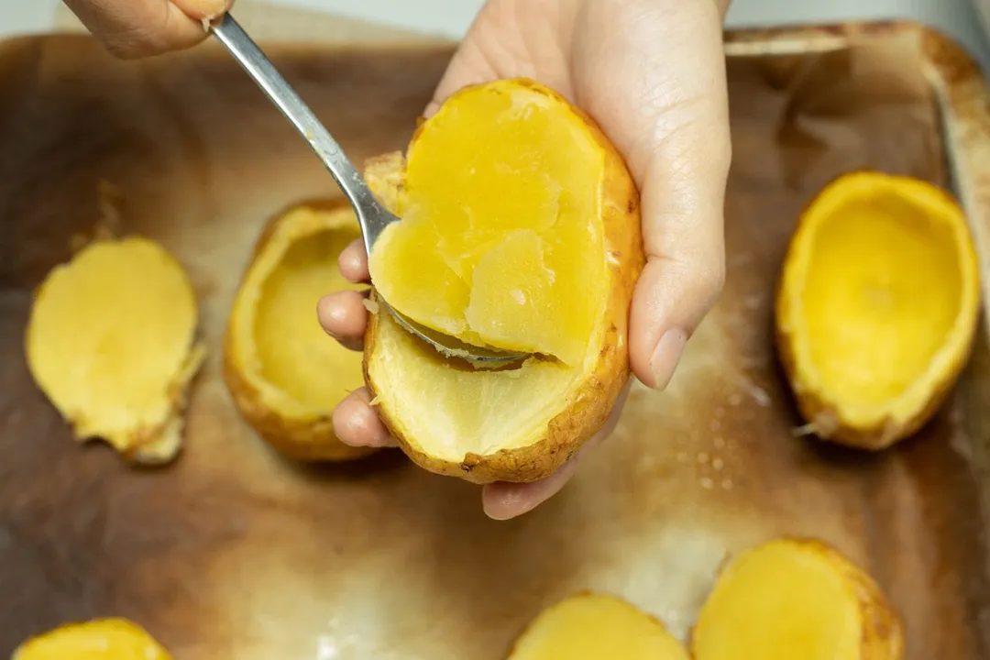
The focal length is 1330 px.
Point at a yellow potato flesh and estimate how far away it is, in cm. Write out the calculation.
Pixel: (500, 225)
Edges: (500, 87), (500, 346)
Size in the image = 346 - 87 = 259 px
Real size ≈ 6.3 cm
Depth = focal length × real size / size in the image = 1330 × 6.3 / 259 = 32.4 cm
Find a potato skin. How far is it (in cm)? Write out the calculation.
Pixel: (610, 346)
Edges: (501, 480), (602, 133)
Size in the image = √((602 - 501)² + (480 - 133)²) = 361 px
Real size ≈ 8.7 cm
Depth = focal length × real size / size in the image = 1330 × 8.7 / 361 = 32.1 cm
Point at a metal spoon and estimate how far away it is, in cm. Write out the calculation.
Pixel: (344, 177)
Edges: (225, 14), (478, 364)
Size in the image = √((478 - 225)² + (364 - 14)²) = 432 px
Real size ≈ 11.2 cm
Depth = focal length × real size / size in the image = 1330 × 11.2 / 432 = 34.5 cm
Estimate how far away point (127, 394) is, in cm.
42.1
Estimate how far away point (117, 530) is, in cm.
41.2
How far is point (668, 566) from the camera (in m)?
0.404
